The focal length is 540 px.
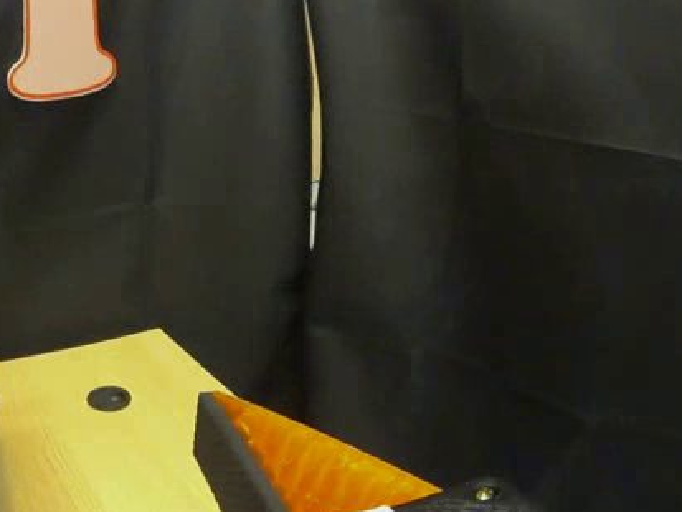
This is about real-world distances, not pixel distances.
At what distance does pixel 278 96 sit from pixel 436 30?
0.26 meters

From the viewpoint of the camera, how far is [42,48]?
1.579ft

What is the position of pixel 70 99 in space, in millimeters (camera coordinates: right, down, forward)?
(-315, -214, 540)

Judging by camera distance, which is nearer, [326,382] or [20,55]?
[20,55]

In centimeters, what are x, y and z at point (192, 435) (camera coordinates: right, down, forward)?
(-14.5, 23.0, 54.9)

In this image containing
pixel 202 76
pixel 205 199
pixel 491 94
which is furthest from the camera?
pixel 205 199

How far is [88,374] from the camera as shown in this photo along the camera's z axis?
2.007 feet

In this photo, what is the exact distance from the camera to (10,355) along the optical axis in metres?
0.60

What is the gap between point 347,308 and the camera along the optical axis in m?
0.79

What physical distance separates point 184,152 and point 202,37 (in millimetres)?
184

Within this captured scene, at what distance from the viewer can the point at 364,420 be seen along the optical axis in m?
0.82

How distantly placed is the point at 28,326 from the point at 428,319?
1.772ft

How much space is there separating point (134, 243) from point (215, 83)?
0.911 ft

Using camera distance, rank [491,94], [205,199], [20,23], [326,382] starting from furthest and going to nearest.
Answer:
[326,382] → [205,199] → [491,94] → [20,23]

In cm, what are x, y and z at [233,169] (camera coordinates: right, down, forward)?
(-15.3, -14.0, 73.2)

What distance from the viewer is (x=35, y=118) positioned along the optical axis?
1.683 feet

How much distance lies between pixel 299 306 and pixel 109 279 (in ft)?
1.12

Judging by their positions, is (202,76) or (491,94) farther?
(202,76)

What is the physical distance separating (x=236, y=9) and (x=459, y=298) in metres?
0.53

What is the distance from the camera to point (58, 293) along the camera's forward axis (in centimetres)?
62.1

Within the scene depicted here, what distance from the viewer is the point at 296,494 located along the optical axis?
0.10m

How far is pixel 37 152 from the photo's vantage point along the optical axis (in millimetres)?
531

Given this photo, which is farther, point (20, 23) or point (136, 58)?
point (136, 58)
